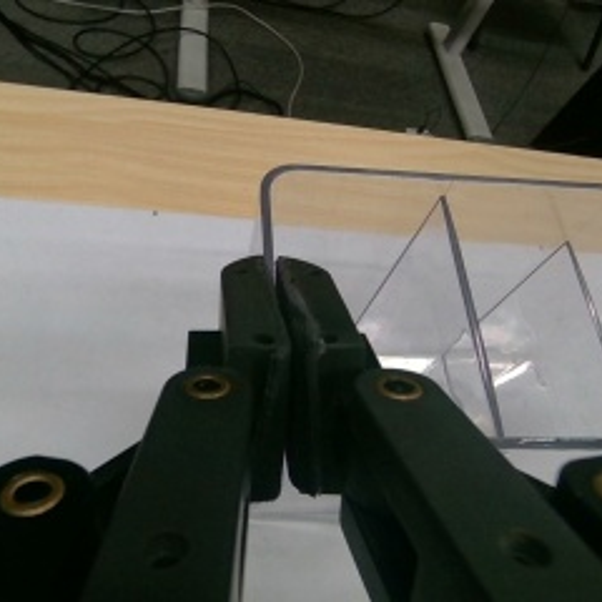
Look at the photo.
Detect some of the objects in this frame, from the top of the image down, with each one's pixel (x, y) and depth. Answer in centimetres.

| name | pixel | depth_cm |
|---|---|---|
| white metal leg | [447, 41] | 155.8 |
| white metal leg | [191, 48] | 138.5 |
| black cable | [432, 116] | 146.2 |

